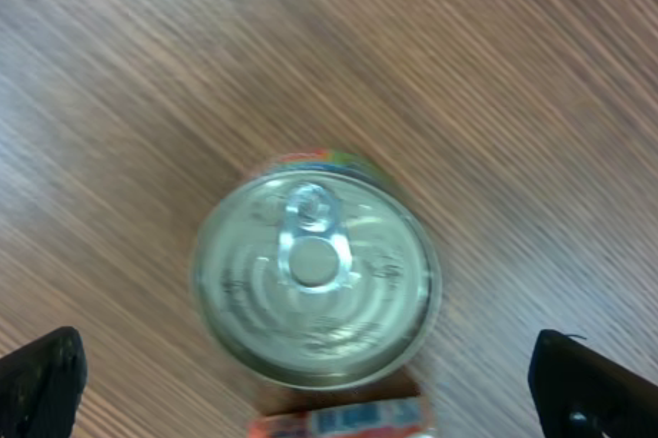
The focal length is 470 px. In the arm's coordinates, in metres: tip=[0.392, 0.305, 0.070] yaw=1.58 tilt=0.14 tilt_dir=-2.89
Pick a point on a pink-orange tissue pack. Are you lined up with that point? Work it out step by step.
Pink-orange tissue pack: at (386, 418)
Where the gripper would land: (313, 248)
Gap right in the picture ≈ 0.029 m
Gap up in the picture ≈ -0.078 m
Picture right, in the arm's axes = (cos(yaw), sin(yaw)) = (cos(1.58), sin(1.58)) = (-0.009, 1.000)
Picture up, in the arm's axes = (-sin(yaw), cos(yaw)) = (-1.000, -0.009)
Move = gap right × picture right + gap up × picture up = 0.029 × (-0.009, 1.000) + (-0.078) × (-1.000, -0.009) = (0.078, 0.030) m
Goal = tip + move = (0.392, 0.305) + (0.078, 0.030) = (0.470, 0.335) m
Distance to move = √(0.078² + 0.030²) = 0.084 m
Lined up (within 0.02 m)? 0.084 ≥ 0.02, so no
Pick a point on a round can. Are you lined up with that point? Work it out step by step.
Round can: at (316, 276)
Where the gripper would land: (313, 248)
Gap right in the picture ≈ 0.002 m
Gap up in the picture ≈ -0.010 m
Picture right, in the arm's axes = (cos(yaw), sin(yaw)) = (cos(1.58), sin(1.58)) = (-0.009, 1.000)
Picture up, in the arm's axes = (-sin(yaw), cos(yaw)) = (-1.000, -0.009)
Move = gap right × picture right + gap up × picture up = 0.002 × (-0.009, 1.000) + (-0.010) × (-1.000, -0.009) = (0.010, 0.002) m
Goal = tip + move = (0.392, 0.305) + (0.010, 0.002) = (0.402, 0.307) m
Distance to move = √(0.010² + 0.002²) = 0.010 m
Lined up (within 0.02 m)? 0.010 < 0.02, so yes
